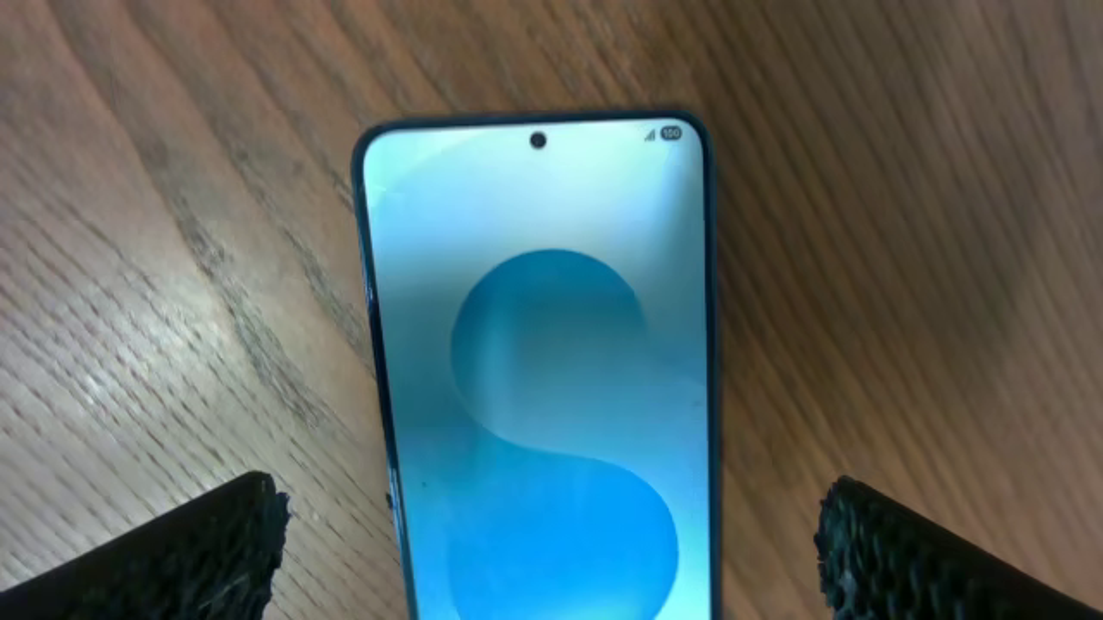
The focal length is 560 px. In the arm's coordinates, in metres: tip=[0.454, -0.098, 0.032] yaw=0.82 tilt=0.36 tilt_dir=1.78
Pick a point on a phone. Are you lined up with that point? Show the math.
Phone: pixel (535, 216)
Where the gripper would land: (521, 437)
Offset right in the picture ≈ 0.003 m
Offset up in the picture ≈ 0.049 m
Picture right, in the arm's axes = (cos(yaw), sin(yaw)) = (cos(0.82), sin(0.82)) = (0.682, 0.731)
Picture up, in the arm's axes = (-sin(yaw), cos(yaw)) = (-0.731, 0.682)
Move = offset right * picture right + offset up * picture up = 0.003 * (0.682, 0.731) + 0.049 * (-0.731, 0.682) = (-0.034, 0.036) m
Target = tip + move = (0.454, -0.098) + (-0.034, 0.036) = (0.420, -0.062) m
Length of the move = sqrt((-0.034)^2 + 0.036^2) = 0.050 m
Lined up (within 0.02 m)? 0.050 >= 0.02, so no
